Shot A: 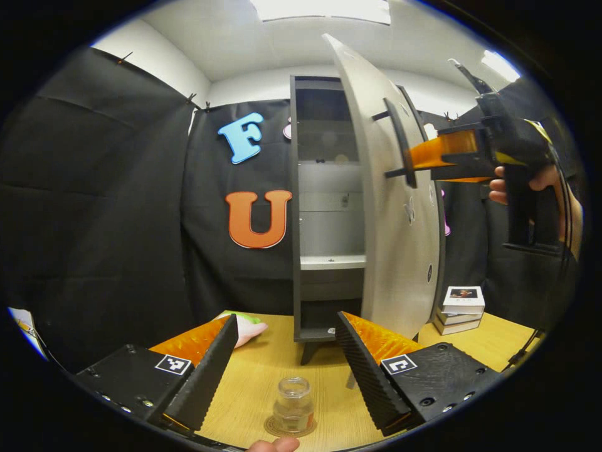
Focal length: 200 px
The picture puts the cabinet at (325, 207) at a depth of 27.6 inches.
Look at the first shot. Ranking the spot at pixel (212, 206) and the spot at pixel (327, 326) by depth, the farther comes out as the spot at pixel (212, 206).
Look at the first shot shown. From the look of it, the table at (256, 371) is 16.4 inches from the camera.
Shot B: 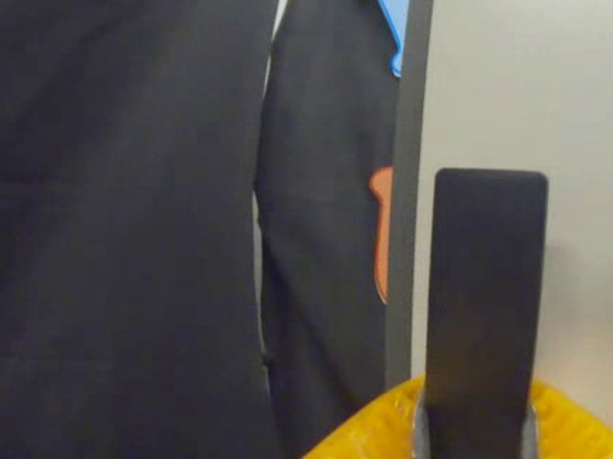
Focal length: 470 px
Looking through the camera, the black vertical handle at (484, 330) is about 4.6 inches away.
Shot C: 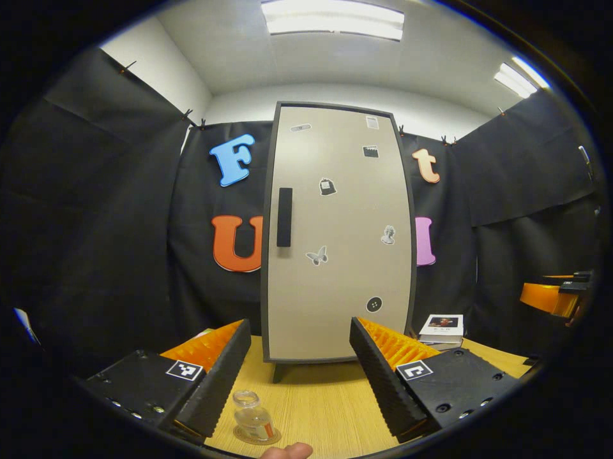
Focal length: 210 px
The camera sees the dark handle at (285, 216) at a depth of 17.9 inches.
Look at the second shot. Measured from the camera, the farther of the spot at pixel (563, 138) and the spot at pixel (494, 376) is the spot at pixel (563, 138).
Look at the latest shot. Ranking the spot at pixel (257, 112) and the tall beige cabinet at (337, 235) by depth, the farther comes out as the spot at pixel (257, 112).
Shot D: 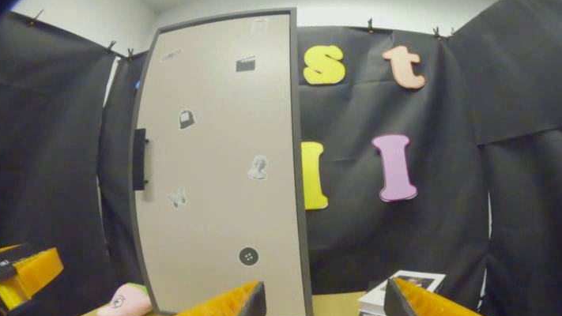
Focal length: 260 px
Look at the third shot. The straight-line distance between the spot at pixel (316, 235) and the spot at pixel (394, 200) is 9.2 inches.
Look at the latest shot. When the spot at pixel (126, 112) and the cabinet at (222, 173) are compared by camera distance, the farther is the spot at pixel (126, 112).
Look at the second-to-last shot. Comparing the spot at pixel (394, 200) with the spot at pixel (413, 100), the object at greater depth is the spot at pixel (413, 100).
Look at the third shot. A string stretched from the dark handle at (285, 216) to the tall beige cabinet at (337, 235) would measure 5.1 inches.
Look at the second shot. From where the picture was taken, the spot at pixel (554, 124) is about 5.9 inches away.
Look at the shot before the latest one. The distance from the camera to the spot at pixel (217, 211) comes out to 36.0 inches.
